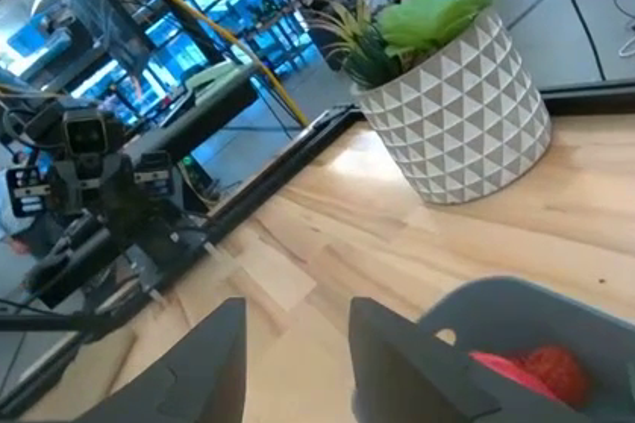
Operator: Distance, please: fingertips to the tub seen at 614,343.
Options: 0.154 m | 0.244 m | 0.097 m | 0.061 m
Robot: 0.154 m
